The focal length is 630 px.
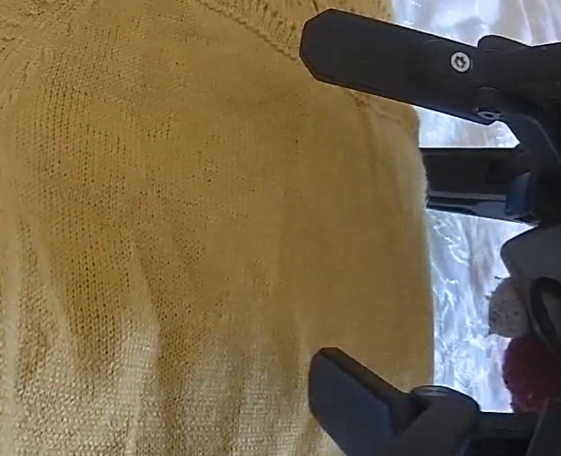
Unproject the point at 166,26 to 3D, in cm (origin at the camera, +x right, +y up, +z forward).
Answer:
(-3.0, 5.5, 16.3)

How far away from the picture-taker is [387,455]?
0.083 metres

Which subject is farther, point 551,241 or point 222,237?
point 551,241

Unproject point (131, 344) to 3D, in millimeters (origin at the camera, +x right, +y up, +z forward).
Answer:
(-32, -26, 134)

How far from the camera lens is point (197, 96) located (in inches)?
6.51

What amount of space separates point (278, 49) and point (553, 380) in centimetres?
15.0

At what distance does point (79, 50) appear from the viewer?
0.465ft

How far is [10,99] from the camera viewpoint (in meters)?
0.123

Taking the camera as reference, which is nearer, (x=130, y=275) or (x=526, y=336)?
(x=130, y=275)

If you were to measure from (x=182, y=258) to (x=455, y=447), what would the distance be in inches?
3.40

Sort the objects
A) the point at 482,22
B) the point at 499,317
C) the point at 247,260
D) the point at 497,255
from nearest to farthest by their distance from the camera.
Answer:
the point at 247,260, the point at 499,317, the point at 497,255, the point at 482,22

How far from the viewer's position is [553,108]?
15.9 cm

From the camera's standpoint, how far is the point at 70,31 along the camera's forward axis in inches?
5.52

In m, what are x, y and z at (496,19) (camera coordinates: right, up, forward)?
(0.173, 0.156, 0.450)

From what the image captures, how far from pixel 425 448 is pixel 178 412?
0.071 m

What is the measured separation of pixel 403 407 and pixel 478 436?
0.017 metres

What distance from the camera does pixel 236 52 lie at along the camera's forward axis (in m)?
0.175

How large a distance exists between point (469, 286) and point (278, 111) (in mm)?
175

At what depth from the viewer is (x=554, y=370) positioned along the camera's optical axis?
210 millimetres

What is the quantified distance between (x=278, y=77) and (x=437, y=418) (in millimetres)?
116

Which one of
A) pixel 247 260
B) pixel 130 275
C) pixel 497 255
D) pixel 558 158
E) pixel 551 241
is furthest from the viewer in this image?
pixel 497 255

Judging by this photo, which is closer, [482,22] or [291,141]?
[291,141]

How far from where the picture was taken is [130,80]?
0.152 m
